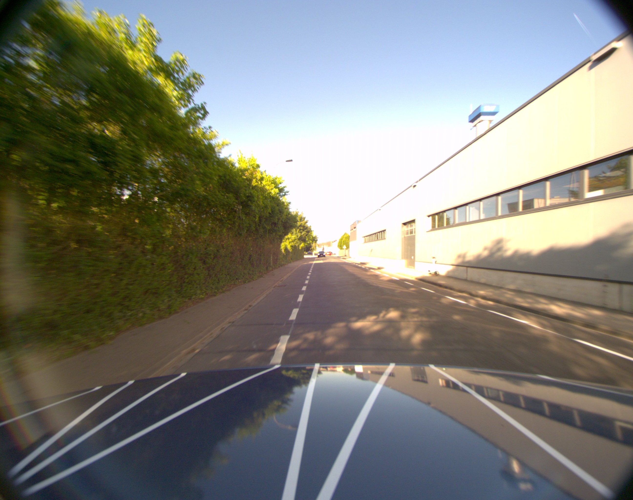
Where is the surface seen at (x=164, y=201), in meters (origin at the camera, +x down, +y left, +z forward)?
(-1.04, 3.11, 4.53)

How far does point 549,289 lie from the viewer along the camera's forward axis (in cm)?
769

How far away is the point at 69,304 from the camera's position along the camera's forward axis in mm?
3330

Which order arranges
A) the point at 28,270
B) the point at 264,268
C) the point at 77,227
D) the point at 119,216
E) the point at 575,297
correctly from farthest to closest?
1. the point at 264,268
2. the point at 575,297
3. the point at 119,216
4. the point at 77,227
5. the point at 28,270

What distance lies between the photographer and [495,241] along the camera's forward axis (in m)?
10.1

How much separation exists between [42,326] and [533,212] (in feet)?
43.7

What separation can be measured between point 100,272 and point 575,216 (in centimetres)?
1214

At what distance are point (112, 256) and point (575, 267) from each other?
12096mm

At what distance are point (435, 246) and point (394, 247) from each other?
8.18 metres

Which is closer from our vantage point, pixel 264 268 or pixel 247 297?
pixel 247 297

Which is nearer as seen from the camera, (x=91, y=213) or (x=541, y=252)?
(x=91, y=213)

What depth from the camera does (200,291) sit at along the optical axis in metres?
7.08

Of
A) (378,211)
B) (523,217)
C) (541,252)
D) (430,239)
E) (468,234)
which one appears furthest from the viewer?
(378,211)

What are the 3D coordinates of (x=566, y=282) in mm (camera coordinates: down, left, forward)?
(955, -8022, 7176)

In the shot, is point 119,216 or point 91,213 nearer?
point 91,213

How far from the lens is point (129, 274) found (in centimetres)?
424

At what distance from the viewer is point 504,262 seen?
955cm

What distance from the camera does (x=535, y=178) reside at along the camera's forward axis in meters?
8.19

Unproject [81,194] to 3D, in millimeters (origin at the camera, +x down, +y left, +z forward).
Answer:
(-870, 3543, 3336)

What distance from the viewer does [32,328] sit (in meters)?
2.95

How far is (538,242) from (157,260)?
12043 millimetres

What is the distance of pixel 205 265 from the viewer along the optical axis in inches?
277

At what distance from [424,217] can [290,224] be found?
33.3ft
